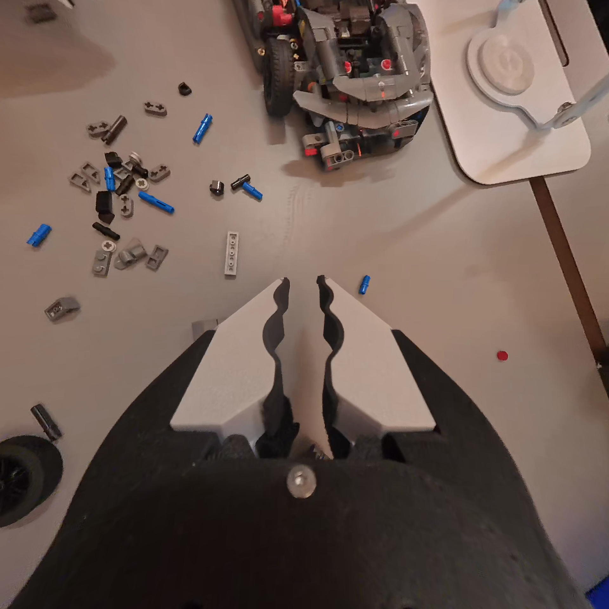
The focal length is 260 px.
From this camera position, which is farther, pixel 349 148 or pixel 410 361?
pixel 349 148

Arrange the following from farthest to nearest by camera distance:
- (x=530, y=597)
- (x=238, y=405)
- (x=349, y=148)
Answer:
(x=349, y=148) → (x=238, y=405) → (x=530, y=597)

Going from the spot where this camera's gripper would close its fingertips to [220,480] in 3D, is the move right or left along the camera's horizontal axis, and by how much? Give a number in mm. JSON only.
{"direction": "left", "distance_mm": 17}

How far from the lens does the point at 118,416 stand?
0.16 metres

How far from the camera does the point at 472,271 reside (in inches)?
8.96

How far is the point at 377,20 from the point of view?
0.18 m

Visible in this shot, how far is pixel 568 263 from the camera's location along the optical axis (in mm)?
249

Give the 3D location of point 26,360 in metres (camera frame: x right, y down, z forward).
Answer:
(-0.172, 0.035, 0.158)

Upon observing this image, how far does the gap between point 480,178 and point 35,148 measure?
35.3 cm

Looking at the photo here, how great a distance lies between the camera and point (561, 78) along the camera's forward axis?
0.890 feet

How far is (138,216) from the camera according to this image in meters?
0.18

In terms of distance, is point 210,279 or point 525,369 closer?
point 210,279

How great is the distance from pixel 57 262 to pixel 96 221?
0.04m

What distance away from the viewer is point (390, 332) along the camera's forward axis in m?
0.09

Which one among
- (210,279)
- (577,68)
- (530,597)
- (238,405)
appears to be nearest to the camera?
(530,597)

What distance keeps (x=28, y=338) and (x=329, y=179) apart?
23.7 cm

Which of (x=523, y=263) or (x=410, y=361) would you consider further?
(x=523, y=263)

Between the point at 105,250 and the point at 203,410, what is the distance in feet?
0.54

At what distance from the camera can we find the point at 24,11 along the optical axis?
183 mm

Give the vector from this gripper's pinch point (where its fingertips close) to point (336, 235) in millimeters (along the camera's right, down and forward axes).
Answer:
(25, -41, 56)

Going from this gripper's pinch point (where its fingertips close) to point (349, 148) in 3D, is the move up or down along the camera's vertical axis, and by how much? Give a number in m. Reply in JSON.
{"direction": "up", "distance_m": 0.114}

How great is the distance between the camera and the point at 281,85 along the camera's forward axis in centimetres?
17.7

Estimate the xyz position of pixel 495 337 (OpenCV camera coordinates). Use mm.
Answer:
(167, 29, 223)

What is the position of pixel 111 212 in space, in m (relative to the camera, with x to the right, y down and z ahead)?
(-0.133, -0.063, 0.175)

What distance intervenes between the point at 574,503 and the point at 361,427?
0.966ft

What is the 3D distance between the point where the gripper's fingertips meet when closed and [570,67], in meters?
0.41
